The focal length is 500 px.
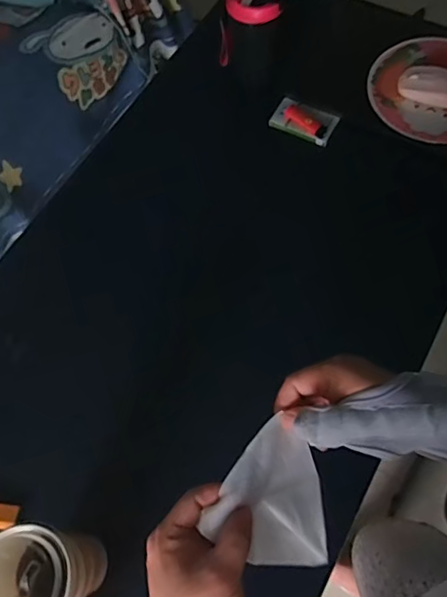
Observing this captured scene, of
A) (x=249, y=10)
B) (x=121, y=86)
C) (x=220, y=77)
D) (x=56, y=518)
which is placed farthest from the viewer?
(x=121, y=86)

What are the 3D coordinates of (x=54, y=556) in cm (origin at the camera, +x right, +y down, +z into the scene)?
(-14.2, 21.7, 42.8)

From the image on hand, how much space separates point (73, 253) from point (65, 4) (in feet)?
3.460

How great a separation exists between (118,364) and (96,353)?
3.1 cm

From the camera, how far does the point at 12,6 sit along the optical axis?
1.411 metres

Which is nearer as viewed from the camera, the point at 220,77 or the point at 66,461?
the point at 66,461

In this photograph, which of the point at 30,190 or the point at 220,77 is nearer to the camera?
the point at 220,77

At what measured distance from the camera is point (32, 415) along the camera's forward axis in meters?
0.586

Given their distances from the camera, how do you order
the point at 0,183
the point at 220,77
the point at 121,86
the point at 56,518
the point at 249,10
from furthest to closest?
the point at 121,86 > the point at 0,183 > the point at 220,77 > the point at 249,10 > the point at 56,518

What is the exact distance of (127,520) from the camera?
585 mm

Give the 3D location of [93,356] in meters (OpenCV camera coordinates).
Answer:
(-0.163, 0.073, 0.633)

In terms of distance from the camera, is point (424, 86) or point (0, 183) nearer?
point (424, 86)

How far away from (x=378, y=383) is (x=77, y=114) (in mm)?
1274

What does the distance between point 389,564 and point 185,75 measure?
2.618 feet

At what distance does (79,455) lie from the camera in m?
0.591

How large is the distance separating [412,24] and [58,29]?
3.060 feet

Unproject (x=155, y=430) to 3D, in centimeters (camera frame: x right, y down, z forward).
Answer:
(-8.3, 16.2, 62.0)

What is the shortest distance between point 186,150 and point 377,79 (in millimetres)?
335

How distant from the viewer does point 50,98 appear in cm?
129.6

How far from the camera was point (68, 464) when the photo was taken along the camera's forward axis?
58.5 centimetres

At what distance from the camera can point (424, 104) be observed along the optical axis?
0.751m

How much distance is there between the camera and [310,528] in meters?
0.439

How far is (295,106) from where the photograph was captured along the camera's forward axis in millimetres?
786
